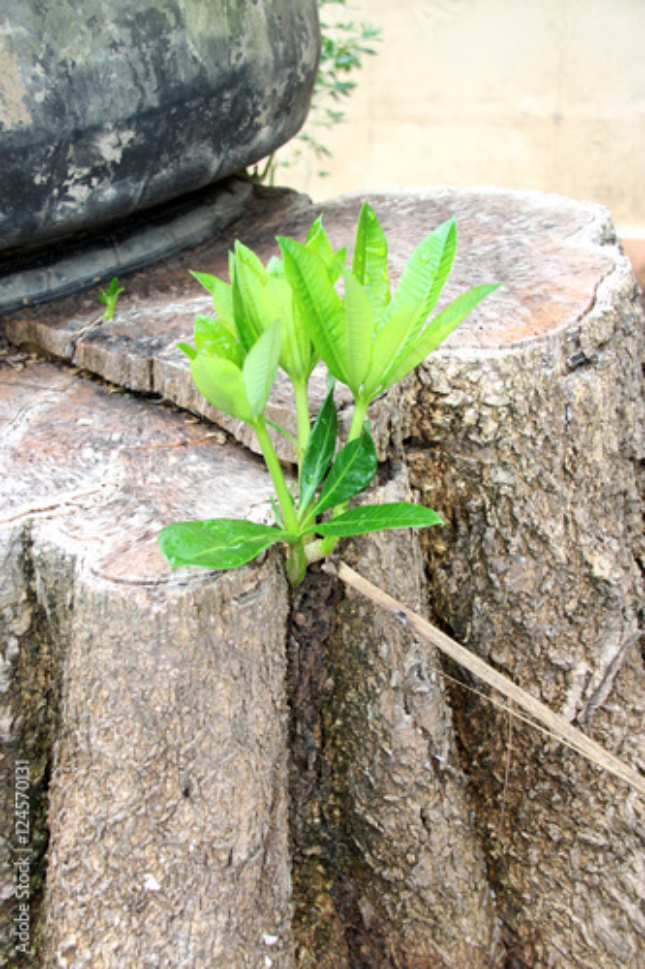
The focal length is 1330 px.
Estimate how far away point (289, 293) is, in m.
0.926
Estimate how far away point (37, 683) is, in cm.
103.7
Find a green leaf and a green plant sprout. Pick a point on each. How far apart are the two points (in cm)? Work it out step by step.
Green leaf: at (316, 303), depth ≈ 91.6 cm
Green plant sprout: at (295, 343), depth ≈ 94.2 cm
Offset in the image plane ≈ 3.0 cm
Depth offset = 94.2 - 91.6 = 2.6 cm
Total distance = √(offset in the image plane² + depth offset²) = √(3.0² + 2.6²) = 4.0 cm
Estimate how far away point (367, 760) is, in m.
1.107
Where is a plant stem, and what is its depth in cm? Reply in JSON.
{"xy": [276, 475], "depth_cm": 93.2}
